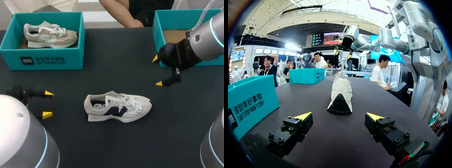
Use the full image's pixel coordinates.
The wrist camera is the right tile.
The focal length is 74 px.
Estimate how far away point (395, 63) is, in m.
2.54
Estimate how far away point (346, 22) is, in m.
4.00
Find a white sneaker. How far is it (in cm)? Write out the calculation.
Pixel: (340, 94)
Endpoints: (338, 114), (346, 78)
Size in pixels = √((346 − 338)² + (114 − 78)²) = 37 px
Physical size ≈ 12.7 cm
Distance = focal length × physical size / size in pixels = 74 × 12.7 / 37 = 25.4 cm
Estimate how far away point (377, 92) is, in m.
0.51
